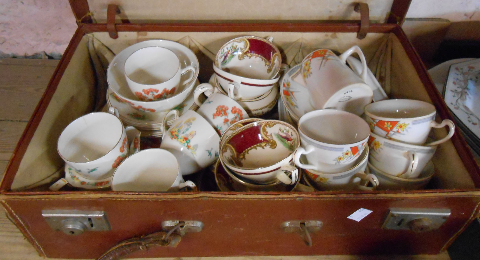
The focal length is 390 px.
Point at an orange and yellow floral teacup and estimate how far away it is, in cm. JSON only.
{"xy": [331, 140], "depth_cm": 49.1}
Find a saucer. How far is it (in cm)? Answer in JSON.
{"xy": [145, 116], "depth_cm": 53.4}
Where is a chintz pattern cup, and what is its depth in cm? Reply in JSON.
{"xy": [405, 120], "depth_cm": 43.3}
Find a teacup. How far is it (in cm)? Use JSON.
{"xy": [248, 184], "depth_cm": 44.9}
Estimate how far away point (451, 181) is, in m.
0.435
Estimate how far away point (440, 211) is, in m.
0.397
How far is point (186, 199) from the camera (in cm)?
38.8
